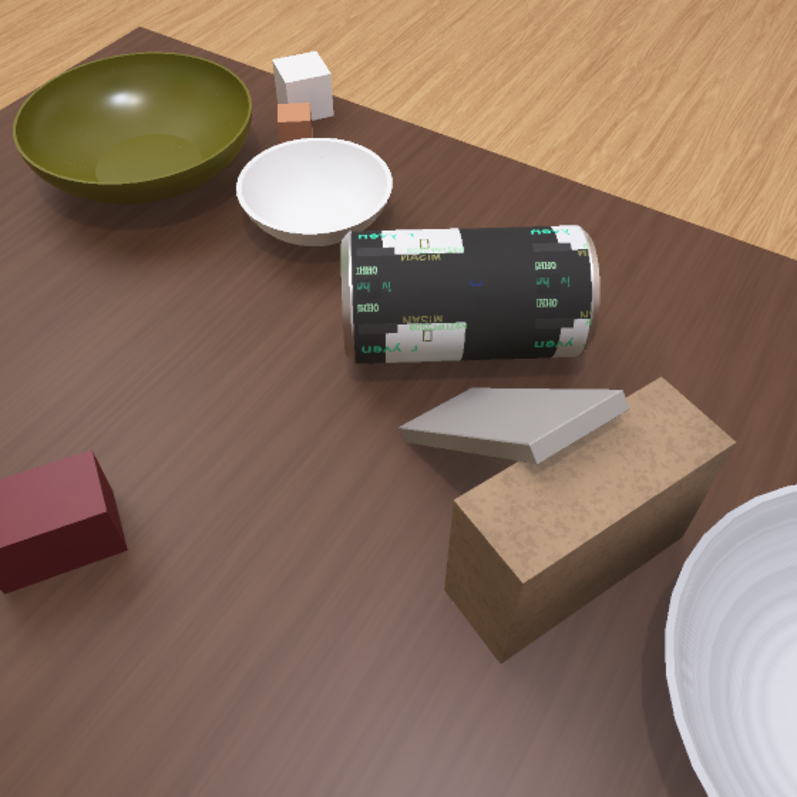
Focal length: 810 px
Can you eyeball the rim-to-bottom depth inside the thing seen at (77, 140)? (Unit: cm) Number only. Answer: 3.8
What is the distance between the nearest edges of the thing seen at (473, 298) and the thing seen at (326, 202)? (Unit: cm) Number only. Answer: 2.7
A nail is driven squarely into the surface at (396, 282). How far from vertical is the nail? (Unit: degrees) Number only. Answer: 34
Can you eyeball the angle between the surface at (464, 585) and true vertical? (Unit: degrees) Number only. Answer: 0
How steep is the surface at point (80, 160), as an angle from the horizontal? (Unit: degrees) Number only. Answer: 28
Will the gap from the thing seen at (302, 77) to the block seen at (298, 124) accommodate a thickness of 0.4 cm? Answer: yes
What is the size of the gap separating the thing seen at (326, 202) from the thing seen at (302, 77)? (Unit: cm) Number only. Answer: 6.0
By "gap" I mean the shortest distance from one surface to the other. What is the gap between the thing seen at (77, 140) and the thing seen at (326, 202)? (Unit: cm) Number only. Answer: 1.0
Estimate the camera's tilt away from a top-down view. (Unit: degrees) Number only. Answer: 39
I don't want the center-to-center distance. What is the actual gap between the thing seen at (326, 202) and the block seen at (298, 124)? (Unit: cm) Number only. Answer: 3.0
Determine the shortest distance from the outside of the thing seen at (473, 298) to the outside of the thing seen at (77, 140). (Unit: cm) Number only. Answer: 11.2
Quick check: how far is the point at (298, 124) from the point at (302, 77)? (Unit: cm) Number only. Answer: 3.7
